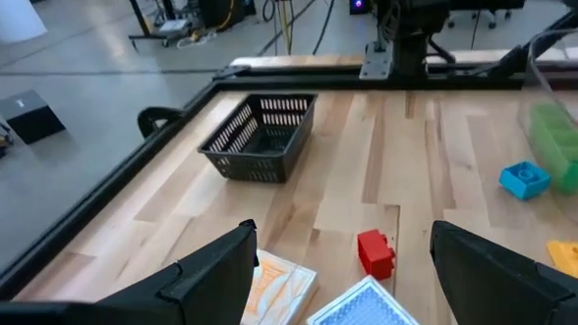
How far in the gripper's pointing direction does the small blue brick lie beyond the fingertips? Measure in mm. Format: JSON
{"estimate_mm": 208}
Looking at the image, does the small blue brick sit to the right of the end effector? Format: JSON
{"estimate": true}
